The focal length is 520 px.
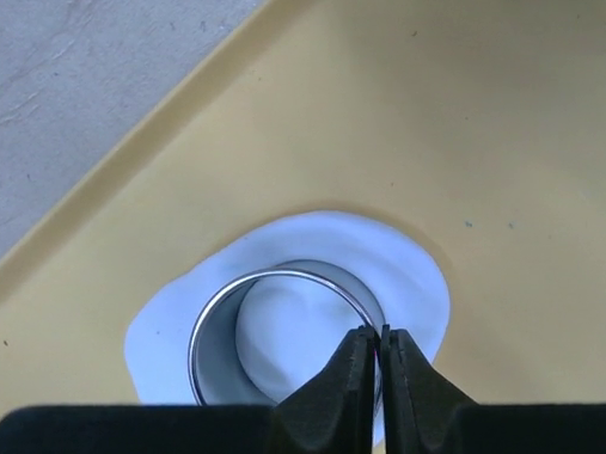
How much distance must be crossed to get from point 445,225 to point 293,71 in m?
0.075

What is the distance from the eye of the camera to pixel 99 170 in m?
0.204

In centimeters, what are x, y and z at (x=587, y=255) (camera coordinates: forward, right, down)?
(16.5, 9.8, 1.0)

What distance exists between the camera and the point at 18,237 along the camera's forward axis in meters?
0.217

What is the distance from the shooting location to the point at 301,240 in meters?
0.185

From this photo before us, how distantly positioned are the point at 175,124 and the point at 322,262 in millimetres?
73

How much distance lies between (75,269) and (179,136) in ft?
0.215

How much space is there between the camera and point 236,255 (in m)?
0.191

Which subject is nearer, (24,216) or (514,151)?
(514,151)

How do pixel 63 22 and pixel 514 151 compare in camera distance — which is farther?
pixel 63 22

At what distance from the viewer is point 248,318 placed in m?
0.188

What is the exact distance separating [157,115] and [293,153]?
0.051 meters

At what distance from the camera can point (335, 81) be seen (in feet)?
0.592

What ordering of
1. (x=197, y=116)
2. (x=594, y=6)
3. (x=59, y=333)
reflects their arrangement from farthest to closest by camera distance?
1. (x=59, y=333)
2. (x=197, y=116)
3. (x=594, y=6)

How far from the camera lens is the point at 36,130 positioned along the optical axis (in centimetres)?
21.0

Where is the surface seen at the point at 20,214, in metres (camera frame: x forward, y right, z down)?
(0.216, -0.106, -0.005)

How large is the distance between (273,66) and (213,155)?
1.50 inches

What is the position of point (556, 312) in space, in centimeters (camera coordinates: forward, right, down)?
(17.0, 8.8, 3.0)

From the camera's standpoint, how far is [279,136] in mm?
187

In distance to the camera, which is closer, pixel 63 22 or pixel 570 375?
pixel 570 375

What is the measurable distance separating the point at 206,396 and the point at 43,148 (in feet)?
0.369

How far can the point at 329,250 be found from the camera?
0.599 feet

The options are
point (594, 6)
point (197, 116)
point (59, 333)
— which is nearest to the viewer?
point (594, 6)
